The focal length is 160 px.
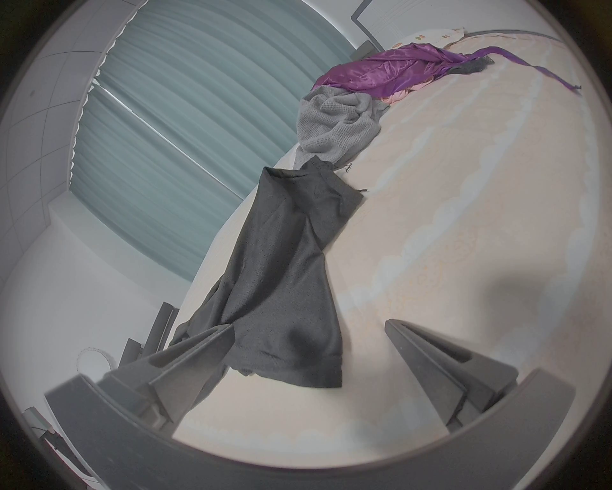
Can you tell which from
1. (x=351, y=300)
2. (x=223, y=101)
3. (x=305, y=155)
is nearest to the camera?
(x=351, y=300)

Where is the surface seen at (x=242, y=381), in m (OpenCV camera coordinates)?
(-0.060, 0.129, 0.124)

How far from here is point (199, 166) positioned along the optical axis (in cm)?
127.7

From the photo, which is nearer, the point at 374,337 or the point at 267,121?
the point at 374,337

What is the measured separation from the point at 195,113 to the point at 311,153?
5.058 ft

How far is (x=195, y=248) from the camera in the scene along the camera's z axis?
180.7 cm

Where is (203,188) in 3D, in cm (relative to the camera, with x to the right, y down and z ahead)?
(-99.2, -55.7, 140.8)

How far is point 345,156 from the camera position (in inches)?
8.30

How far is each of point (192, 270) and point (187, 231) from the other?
66.8cm

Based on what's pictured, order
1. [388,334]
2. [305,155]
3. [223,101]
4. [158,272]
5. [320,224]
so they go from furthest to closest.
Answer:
[158,272] > [223,101] > [305,155] > [320,224] > [388,334]

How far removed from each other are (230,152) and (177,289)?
1965 millimetres

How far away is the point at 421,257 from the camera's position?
8.2cm

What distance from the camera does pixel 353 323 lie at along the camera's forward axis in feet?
0.297

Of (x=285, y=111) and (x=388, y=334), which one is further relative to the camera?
(x=285, y=111)

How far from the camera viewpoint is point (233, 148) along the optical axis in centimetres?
124.4

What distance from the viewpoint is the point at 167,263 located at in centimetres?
189.8

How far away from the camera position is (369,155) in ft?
0.613

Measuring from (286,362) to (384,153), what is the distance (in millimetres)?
224

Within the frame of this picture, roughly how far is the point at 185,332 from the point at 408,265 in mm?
466

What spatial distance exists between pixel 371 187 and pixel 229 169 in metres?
1.556

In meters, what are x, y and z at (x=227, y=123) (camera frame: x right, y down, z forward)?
(-0.656, -1.018, 1.107)

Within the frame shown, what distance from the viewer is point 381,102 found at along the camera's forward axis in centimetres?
24.6
